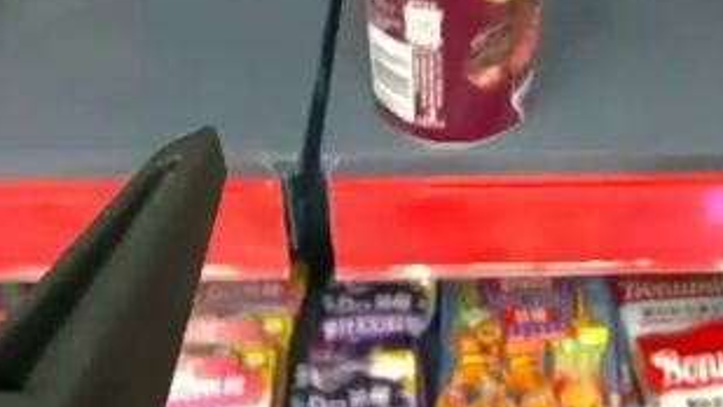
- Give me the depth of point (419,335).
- About 67.2 cm.
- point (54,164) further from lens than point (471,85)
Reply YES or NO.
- YES.
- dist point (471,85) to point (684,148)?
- About 9.0 cm.
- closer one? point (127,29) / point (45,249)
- Point (45,249).
